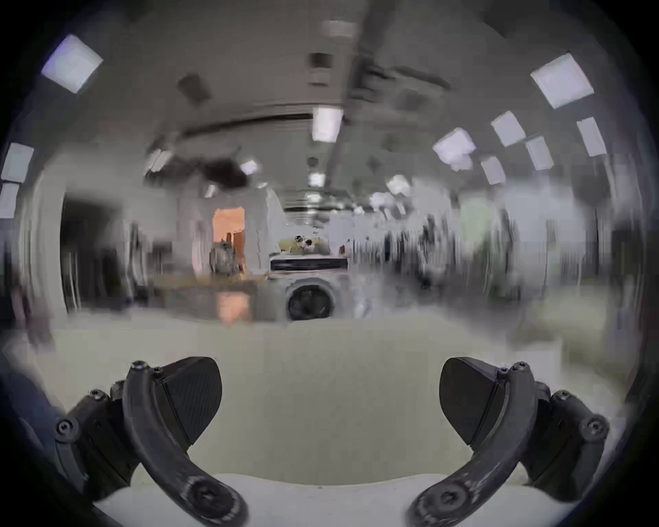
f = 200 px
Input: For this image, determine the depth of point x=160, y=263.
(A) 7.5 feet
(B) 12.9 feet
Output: B
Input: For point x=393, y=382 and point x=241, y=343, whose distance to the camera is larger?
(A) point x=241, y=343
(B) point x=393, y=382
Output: A
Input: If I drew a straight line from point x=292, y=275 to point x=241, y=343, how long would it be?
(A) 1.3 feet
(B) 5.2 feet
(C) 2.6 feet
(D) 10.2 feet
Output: C
